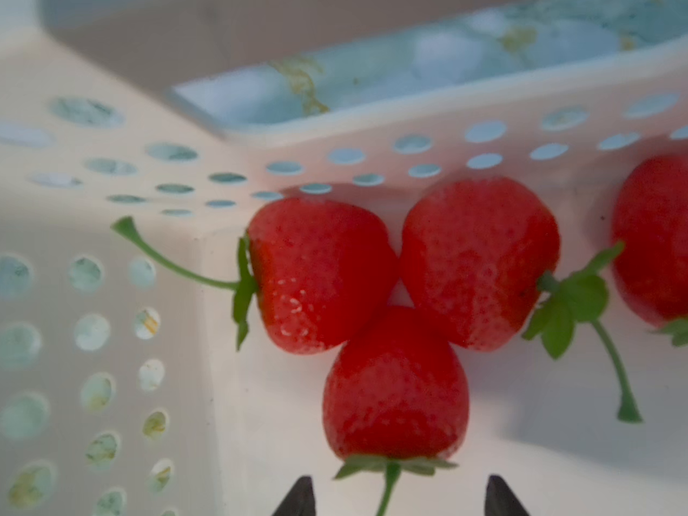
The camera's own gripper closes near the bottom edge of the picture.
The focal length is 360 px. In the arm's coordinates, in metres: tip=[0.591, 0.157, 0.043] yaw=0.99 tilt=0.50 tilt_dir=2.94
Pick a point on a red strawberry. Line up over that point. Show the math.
Red strawberry: at (454, 244)
Where the gripper would land: (407, 449)
Offset right in the picture ≈ 0.016 m
Offset up in the picture ≈ 0.062 m
Picture right, in the arm's axes = (cos(yaw), sin(yaw)) = (cos(0.99), sin(0.99)) = (0.549, 0.836)
Picture up, in the arm's axes = (-sin(yaw), cos(yaw)) = (-0.836, 0.549)
Move = offset right · picture right + offset up · picture up = 0.016 · (0.549, 0.836) + 0.062 · (-0.836, 0.549) = (-0.043, 0.047) m
Target = tip + move = (0.591, 0.157) + (-0.043, 0.047) = (0.548, 0.204) m
Length of the move = √((-0.043)² + 0.047²) = 0.064 m
Lined up before the move (within 0.02 m)? 0.064 ≥ 0.02, so no
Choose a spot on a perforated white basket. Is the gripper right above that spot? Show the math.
Perforated white basket: at (79, 454)
Where the gripper would land: (407, 449)
Offset right in the picture ≈ -0.090 m
Offset up in the picture ≈ 0.006 m
Picture right, in the arm's axes = (cos(yaw), sin(yaw)) = (cos(0.99), sin(0.99)) = (0.549, 0.836)
Picture up, in the arm's axes = (-sin(yaw), cos(yaw)) = (-0.836, 0.549)
Move = offset right · picture right + offset up · picture up = -0.090 · (0.549, 0.836) + 0.006 · (-0.836, 0.549) = (-0.054, -0.072) m
Target = tip + move = (0.591, 0.157) + (-0.054, -0.072) = (0.537, 0.085) m
Length of the move = √((-0.054)² + (-0.072)²) = 0.090 m
Lined up (within 0.02 m)? 0.090 ≥ 0.02, so no
